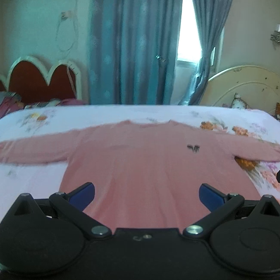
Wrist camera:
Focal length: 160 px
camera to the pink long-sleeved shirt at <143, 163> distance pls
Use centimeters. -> 42.8 centimeters.
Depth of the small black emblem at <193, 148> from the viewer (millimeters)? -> 504 millimeters.
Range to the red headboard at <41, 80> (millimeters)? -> 1460 millimeters.
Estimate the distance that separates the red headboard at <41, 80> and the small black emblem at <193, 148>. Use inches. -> 68.8 inches.
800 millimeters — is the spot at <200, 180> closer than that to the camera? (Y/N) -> Y.
